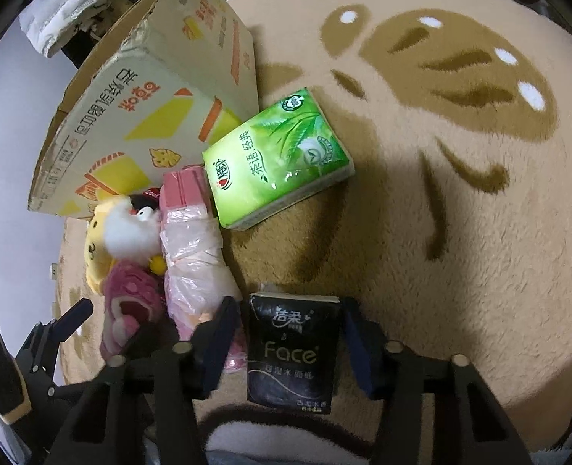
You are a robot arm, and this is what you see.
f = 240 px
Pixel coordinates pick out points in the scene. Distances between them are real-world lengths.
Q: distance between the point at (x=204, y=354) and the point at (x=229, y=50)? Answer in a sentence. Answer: The real-world distance between the point at (x=204, y=354) and the point at (x=229, y=50) is approximately 172 mm.
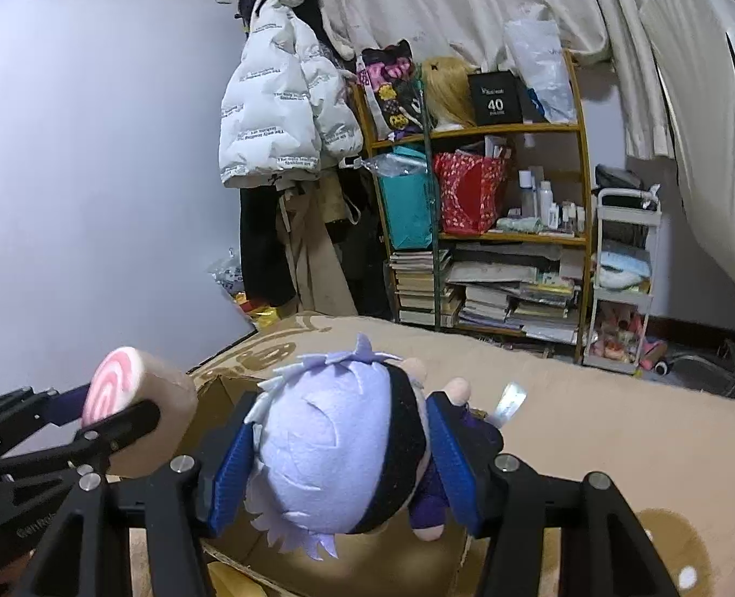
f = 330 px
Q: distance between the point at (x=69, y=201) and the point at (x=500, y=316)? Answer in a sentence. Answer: The real-world distance between the point at (x=69, y=201) and the point at (x=500, y=316) is approximately 1520 mm.
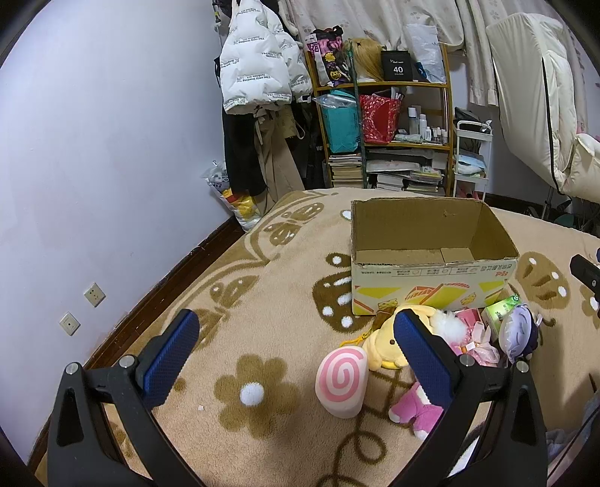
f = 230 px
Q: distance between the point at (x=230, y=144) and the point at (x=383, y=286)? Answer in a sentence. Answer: The real-world distance between the point at (x=230, y=144) and the point at (x=383, y=286) is approximately 1048 mm.
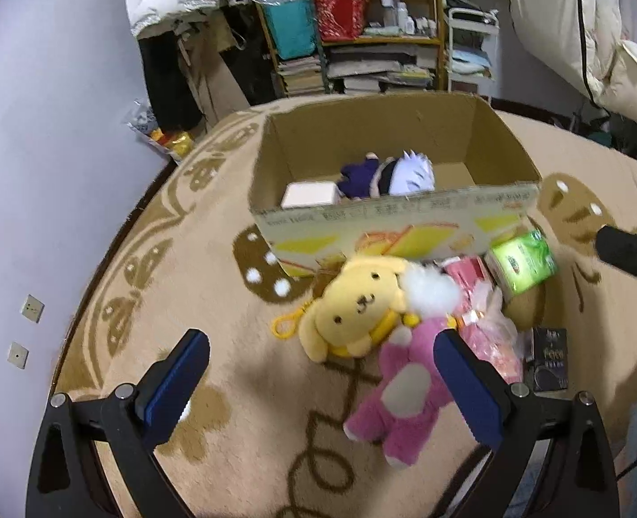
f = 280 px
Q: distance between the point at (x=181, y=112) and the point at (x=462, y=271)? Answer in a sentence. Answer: The real-world distance between the point at (x=181, y=112) and the point at (x=462, y=271) is approximately 1118 mm.
